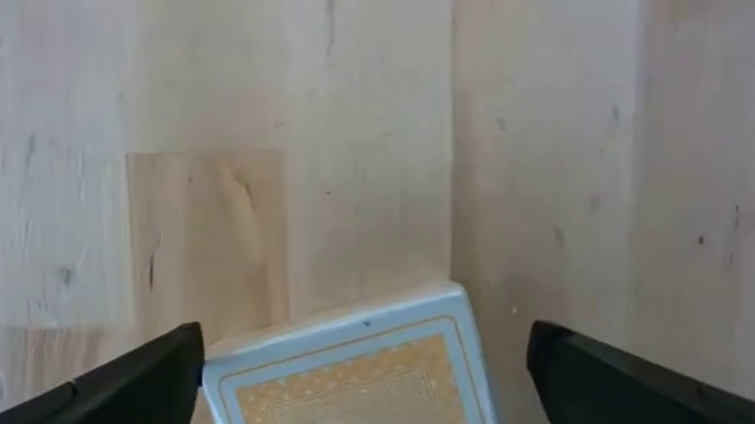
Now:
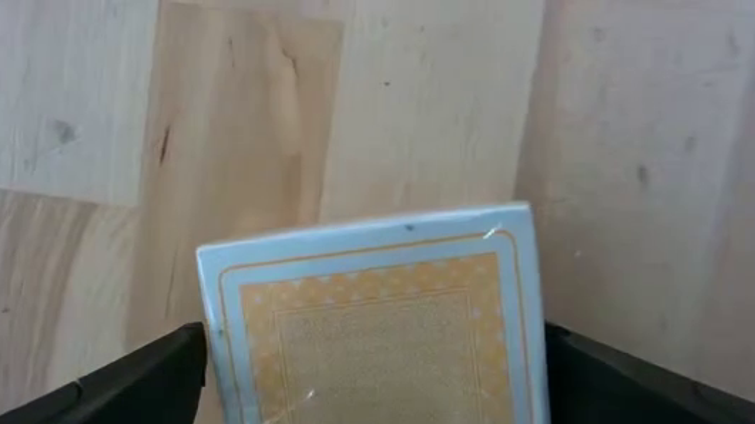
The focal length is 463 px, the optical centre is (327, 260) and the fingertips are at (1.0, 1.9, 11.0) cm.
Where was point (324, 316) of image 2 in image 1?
[309, 404]
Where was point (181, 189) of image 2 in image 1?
[170, 307]
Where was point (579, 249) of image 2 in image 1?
[515, 306]
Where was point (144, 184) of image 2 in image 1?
[139, 307]
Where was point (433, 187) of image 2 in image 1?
[382, 274]
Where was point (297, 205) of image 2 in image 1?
[268, 307]
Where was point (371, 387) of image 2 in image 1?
out of view
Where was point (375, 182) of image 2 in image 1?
[332, 279]
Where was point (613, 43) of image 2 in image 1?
[515, 129]
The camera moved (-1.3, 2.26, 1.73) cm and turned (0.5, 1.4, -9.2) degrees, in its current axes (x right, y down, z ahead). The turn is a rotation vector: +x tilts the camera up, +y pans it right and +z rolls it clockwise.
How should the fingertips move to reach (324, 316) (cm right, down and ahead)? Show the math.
Same point in image 1: (309, 404)
Lens distortion: small
Without the rotation = (309, 404) rotated by (-0.5, -1.4, 9.2) degrees = (274, 403)
Disparity in y = 403 − 316 = 87 px
Pixels from centre = 403 − 260 = 143 px
Depth = (focal length × move down − pixels from centre × move ahead) / disparity = (463 × 2.26 − 143 × 1.73) / 87 = (1046.38 − 247.39) / 87 = 798.99 / 87 = 9.2 cm
Right of the camera = (x − centre x) × depth / focal length = (324 − 327) × 9.2 / 463 = -0.1 cm
Down from the camera = (y − centre y) × depth / focal length = (316 − 260) × 9.2 / 463 = 1.1 cm
Offset = (right, down, depth) − fingertips = (-0.1, 1.1, 9.2) − (1.0, 1.9, 11.0) = (-1.1, -0.8, -1.8) cm
Between the fingers? maybe
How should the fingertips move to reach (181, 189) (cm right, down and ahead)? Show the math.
Same point in image 1: (170, 307)
Lens distortion: small
Without the rotation = (170, 307) rotated by (-0.5, -1.4, 9.2) degrees = (151, 285)
Disparity in y = 285 − 189 = 96 px
Pixels from centre = 285 − 260 = 25 px
Depth = (focal length × move down − pixels from centre × move ahead) / disparity = (463 × 2.26 − 25 × 1.73) / 96 = (1046.38 − 43.25) / 96 = 1003.13 / 96 = 10.4 cm
Right of the camera = (x − centre x) × depth / focal length = (181 − 327) × 10.4 / 463 = -3.3 cm
Down from the camera = (y − centre y) × depth / focal length = (189 − 260) × 10.4 / 463 = -1.6 cm
Offset = (right, down, depth) − fingertips = (-3.3, -1.6, 10.4) − (1.0, 1.9, 11.0) = (-4.3, -3.5, -0.6) cm
Between the fingers? no
